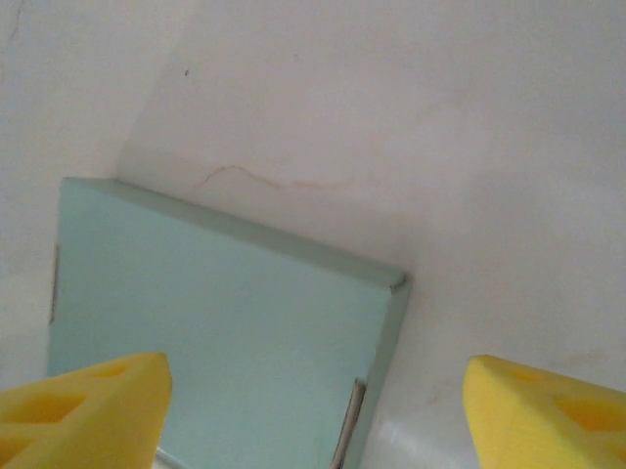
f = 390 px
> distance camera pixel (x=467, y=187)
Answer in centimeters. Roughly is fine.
In this image, the depth of pixel (x=467, y=187) is roughly 16 cm.
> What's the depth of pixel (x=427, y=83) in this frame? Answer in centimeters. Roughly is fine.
The distance from the camera to pixel (x=427, y=83) is 16 cm.
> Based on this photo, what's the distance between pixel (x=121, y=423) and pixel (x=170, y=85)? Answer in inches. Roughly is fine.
Pixel (x=121, y=423) and pixel (x=170, y=85) sit about 8 in from each other.
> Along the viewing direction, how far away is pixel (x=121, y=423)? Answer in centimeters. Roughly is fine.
In this image, the depth of pixel (x=121, y=423) is roughly 7 cm.
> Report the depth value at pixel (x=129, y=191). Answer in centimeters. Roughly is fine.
Pixel (x=129, y=191) has a depth from the camera of 23 cm.
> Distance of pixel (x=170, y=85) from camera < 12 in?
yes
